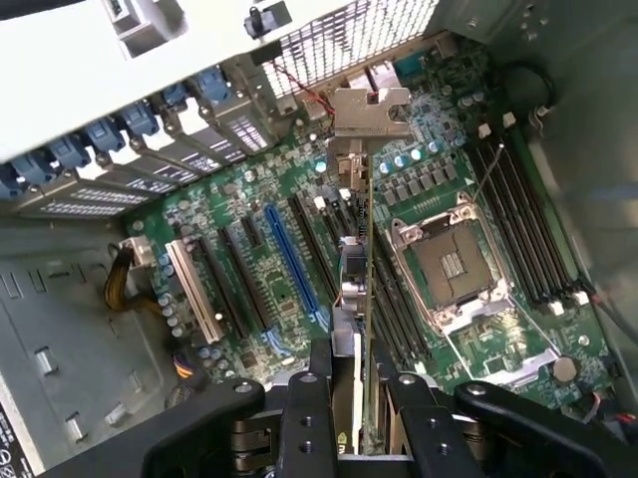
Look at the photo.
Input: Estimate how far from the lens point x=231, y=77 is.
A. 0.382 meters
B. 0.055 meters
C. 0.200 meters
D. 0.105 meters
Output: C
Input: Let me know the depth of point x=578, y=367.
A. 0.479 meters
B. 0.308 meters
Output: B
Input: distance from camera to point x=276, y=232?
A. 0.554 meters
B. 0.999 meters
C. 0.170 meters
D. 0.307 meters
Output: D
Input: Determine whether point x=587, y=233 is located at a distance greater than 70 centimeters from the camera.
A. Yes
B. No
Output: B
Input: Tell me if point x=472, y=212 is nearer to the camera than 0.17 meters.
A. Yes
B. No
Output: B
